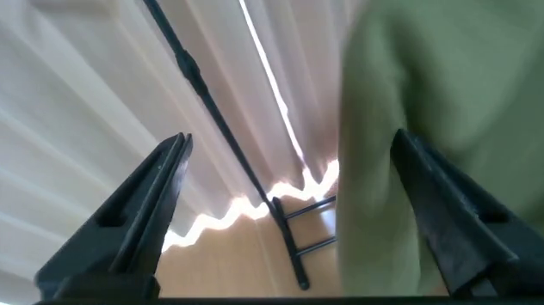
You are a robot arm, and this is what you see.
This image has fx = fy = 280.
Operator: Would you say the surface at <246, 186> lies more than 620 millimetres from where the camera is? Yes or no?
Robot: yes
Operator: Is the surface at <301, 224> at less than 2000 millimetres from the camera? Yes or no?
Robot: yes
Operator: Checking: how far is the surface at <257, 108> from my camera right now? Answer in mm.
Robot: Depth: 870 millimetres.
